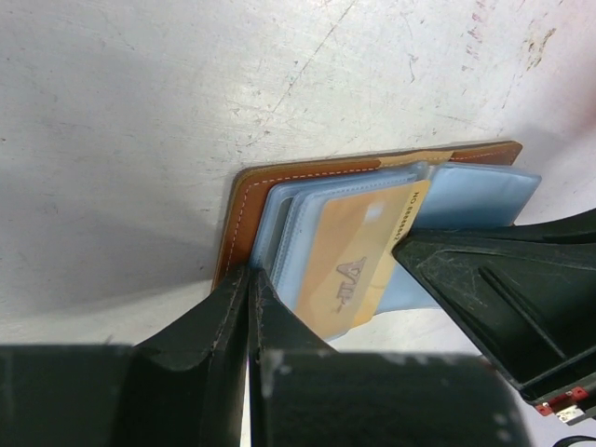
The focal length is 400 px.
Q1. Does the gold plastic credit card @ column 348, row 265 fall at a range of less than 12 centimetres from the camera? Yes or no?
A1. no

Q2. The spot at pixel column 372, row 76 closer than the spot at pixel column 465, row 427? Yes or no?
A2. no

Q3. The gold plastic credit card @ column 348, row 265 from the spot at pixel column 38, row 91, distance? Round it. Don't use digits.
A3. thirteen centimetres

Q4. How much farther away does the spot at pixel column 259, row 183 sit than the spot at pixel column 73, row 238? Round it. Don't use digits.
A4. two centimetres

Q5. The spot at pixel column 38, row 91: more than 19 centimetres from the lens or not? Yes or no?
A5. no

